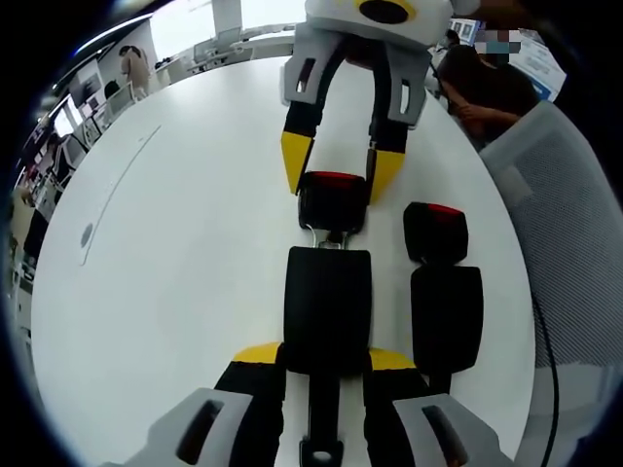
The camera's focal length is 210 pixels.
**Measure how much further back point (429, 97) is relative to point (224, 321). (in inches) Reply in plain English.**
It's 7 inches farther away.

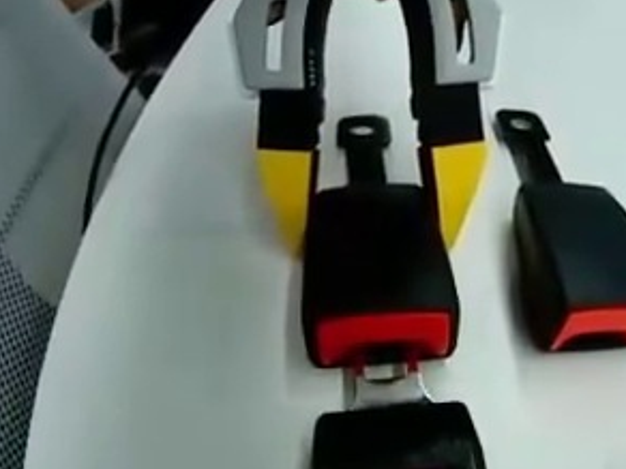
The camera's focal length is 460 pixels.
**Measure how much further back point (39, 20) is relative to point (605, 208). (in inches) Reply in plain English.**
It's 3 inches farther away.

